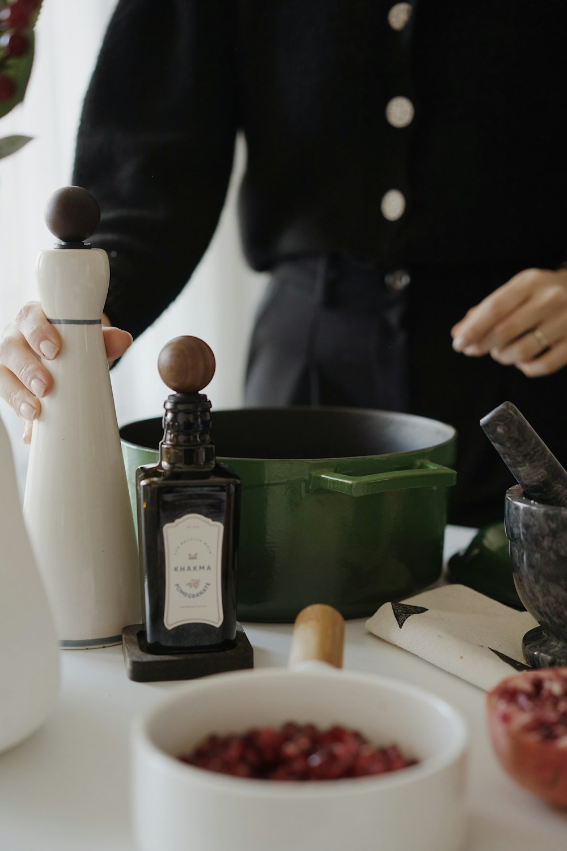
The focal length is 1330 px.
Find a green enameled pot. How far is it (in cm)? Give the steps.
Pixel: (327, 504)
Edges: (126, 460), (442, 529)
Apparent size = sqrt((442 - 126)**2 + (529 - 460)**2) = 323 px
Physical size ~ 23.2 cm
Distance from the camera = focal length * physical size / apparent size = 1330 * 23.2 / 323 = 95.5 cm
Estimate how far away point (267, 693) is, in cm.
69.9
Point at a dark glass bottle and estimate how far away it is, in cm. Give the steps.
Pixel: (188, 535)
Edges: (185, 338), (190, 649)
Apparent size = sqrt((190 - 185)**2 + (649 - 338)**2) = 311 px
Physical size ~ 19.9 cm
Distance from the camera = focal length * physical size / apparent size = 1330 * 19.9 / 311 = 85.1 cm
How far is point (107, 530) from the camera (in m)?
0.904
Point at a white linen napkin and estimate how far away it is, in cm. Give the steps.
Pixel: (456, 632)
Edges: (375, 613), (521, 648)
Apparent size = sqrt((521 - 375)**2 + (648 - 613)**2) = 150 px
Physical size ~ 10.3 cm
Distance from the camera = focal length * physical size / apparent size = 1330 * 10.3 / 150 = 91.3 cm
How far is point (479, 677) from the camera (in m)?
0.854
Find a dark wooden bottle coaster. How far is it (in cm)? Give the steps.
Pixel: (182, 660)
Edges: (124, 658), (253, 658)
Apparent size = 253 - 124 = 129 px
Physical size ~ 8.4 cm
Distance from the camera = focal length * physical size / apparent size = 1330 * 8.4 / 129 = 86.6 cm
